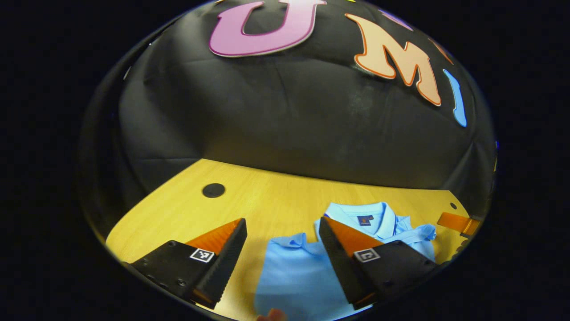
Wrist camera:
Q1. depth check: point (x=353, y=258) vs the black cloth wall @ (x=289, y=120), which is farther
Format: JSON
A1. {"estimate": "black cloth wall @ (x=289, y=120)"}

